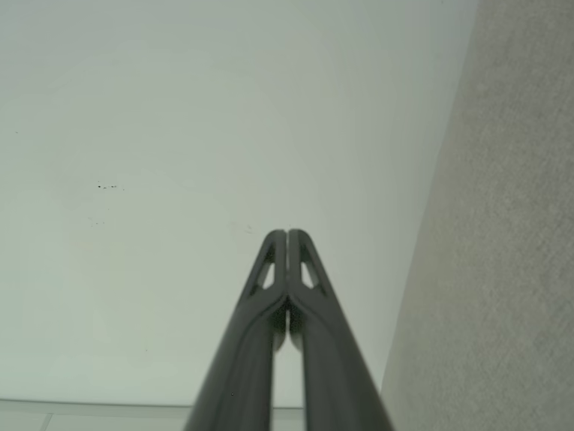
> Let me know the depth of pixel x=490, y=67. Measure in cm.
About 26.2 centimeters from the camera.
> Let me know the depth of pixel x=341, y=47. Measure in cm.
About 50.8 centimeters from the camera.
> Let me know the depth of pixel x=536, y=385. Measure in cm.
About 20.1 centimeters from the camera.
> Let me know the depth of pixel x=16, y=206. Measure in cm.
About 63.7 centimeters from the camera.
